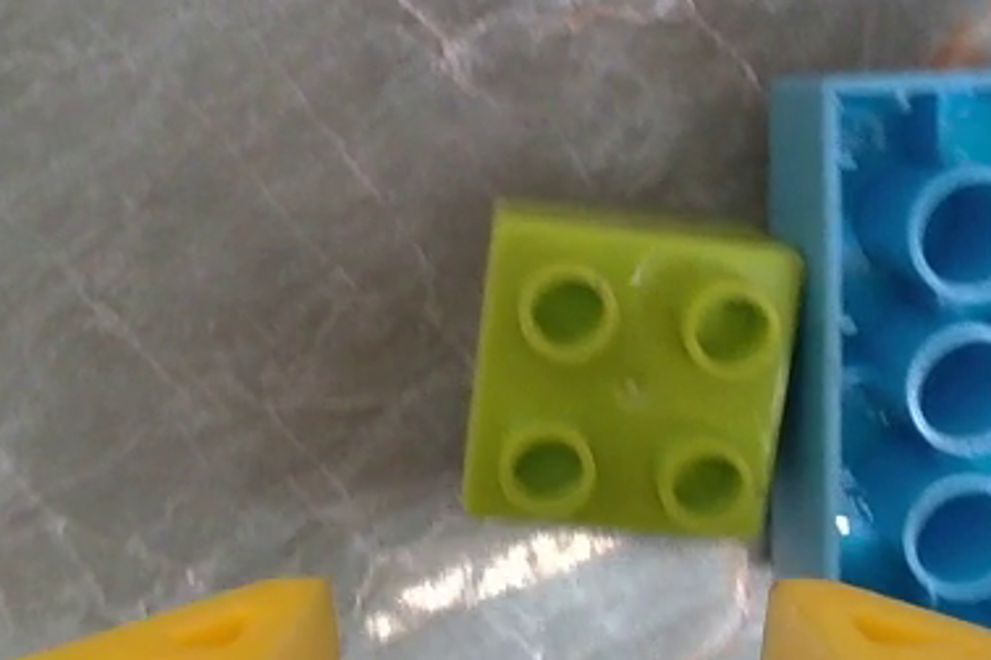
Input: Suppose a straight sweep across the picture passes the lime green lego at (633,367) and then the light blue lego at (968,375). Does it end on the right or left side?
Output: Right
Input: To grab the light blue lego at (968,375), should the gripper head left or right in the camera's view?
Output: Right
